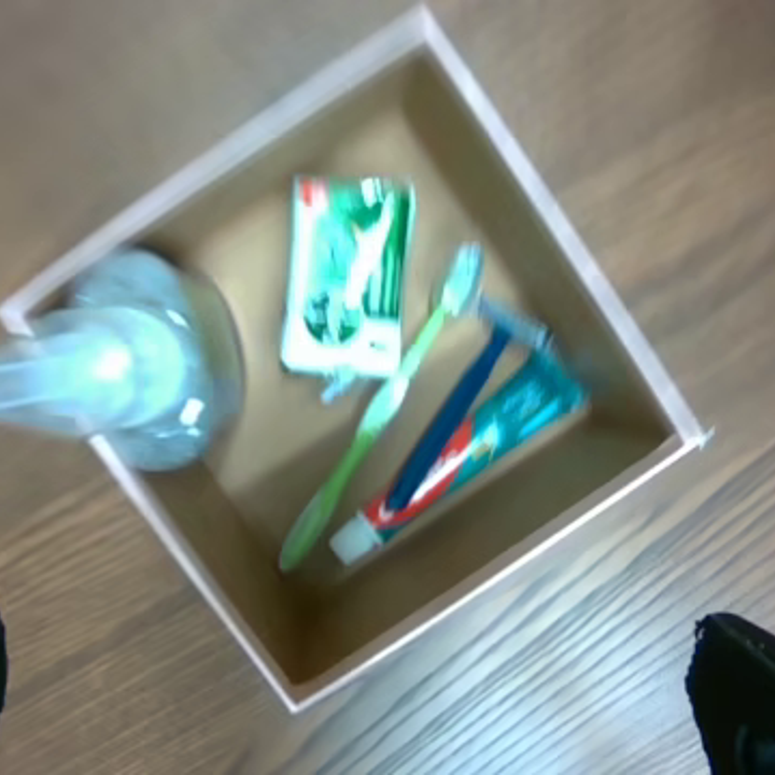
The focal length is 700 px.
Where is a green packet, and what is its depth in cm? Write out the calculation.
Position in the image: (354, 214)
Edges: (341, 371), (355, 182)
Apparent span = sqrt((355 - 341)^2 + (371 - 182)^2) = 190 px
Physical span ≈ 8.7 cm
Distance from the camera = focal length * physical span / apparent span = 700 * 8.7 / 190 = 32.1 cm
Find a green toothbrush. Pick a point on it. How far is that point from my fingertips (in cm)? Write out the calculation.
Where the fingertips would meet: pixel (347, 637), depth ≈ 9.5 cm
Green toothbrush: pixel (463, 276), depth ≈ 35.2 cm
Forward = object depth - fingertip depth = 35.2 - 9.5 = 25.7 cm
Right of the fingertips ≈ 5.6 cm
Down from the fingertips ≈ -9.1 cm
Distance = sqrt(forward^2 + right^2 + down^2) = sqrt(25.7^2 + 5.6^2 + (-9.1)^2) = 27.8 cm
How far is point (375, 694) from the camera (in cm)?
37.2
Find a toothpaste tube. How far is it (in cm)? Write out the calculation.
Position in the image: (539, 397)
Edges: (352, 564), (565, 372)
Apparent span = sqrt((565 - 352)^2 + (564 - 372)^2) = 287 px
Physical span ≈ 14.6 cm
Distance from the camera = focal length * physical span / apparent span = 700 * 14.6 / 287 = 35.6 cm
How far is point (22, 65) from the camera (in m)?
0.341
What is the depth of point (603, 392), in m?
0.324
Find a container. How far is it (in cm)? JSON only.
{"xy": [244, 496], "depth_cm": 36.1}
